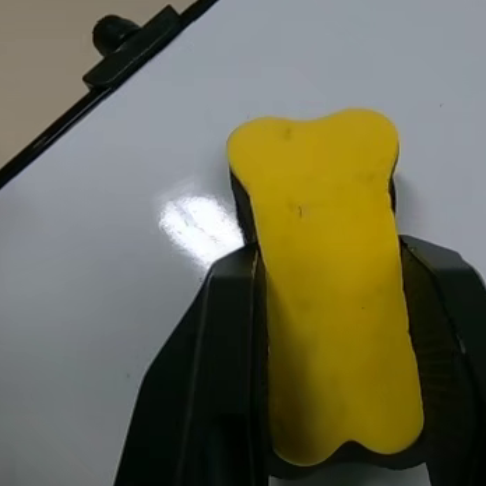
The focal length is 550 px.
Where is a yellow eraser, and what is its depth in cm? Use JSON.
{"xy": [344, 383], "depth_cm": 8.9}
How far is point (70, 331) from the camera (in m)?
0.112
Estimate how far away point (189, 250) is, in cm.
11.8
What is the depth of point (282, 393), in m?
0.090
